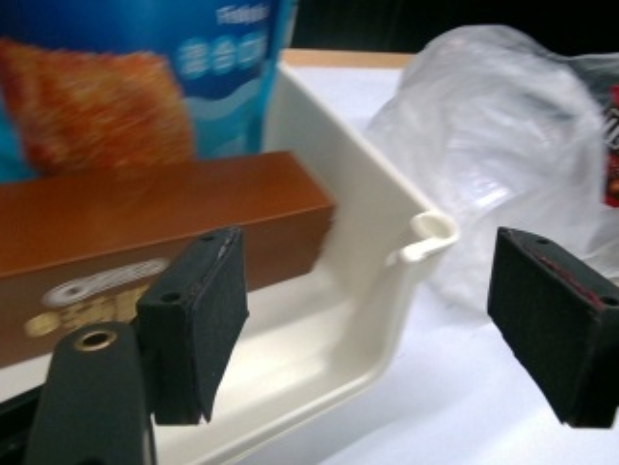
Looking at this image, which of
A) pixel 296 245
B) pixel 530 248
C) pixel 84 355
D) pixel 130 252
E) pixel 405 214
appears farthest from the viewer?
pixel 296 245

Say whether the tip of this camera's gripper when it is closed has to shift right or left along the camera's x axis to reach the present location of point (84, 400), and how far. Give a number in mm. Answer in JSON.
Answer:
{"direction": "left", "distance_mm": 45}

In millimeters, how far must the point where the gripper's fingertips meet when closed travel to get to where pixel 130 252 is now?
97

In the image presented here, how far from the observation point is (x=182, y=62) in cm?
17.9

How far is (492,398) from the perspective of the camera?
0.212m

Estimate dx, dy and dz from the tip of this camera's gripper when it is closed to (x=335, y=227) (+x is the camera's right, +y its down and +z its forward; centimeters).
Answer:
(0.0, -1.0, 12.2)

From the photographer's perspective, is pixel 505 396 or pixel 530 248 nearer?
pixel 530 248

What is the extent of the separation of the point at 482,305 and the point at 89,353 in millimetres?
222

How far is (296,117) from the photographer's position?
9.80 inches

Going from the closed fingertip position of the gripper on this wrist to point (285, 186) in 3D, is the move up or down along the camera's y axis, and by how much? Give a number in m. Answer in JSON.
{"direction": "up", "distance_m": 0.030}

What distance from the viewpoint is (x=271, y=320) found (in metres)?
0.216

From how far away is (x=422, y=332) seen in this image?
0.766ft

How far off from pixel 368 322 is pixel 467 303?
3.55 inches

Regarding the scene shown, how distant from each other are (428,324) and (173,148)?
16.6 cm

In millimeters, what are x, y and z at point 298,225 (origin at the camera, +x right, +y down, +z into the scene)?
(-5, -3, 208)

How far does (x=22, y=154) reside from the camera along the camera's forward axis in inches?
7.16

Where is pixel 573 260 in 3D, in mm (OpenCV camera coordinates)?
(54, 6, 82)

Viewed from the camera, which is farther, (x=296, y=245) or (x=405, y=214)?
(x=296, y=245)

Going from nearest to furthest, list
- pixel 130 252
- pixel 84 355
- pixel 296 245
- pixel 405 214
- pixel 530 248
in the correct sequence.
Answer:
pixel 84 355, pixel 530 248, pixel 130 252, pixel 405 214, pixel 296 245

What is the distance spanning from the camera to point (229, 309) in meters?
0.091

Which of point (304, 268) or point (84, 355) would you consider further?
point (304, 268)

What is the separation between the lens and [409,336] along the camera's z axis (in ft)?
0.755

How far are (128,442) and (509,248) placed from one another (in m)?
0.081

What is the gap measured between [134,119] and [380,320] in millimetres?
132

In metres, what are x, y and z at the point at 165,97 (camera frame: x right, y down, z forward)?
(-0.060, -0.057, 0.180)

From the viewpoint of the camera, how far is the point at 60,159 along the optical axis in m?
0.181

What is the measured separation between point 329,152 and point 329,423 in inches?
5.31
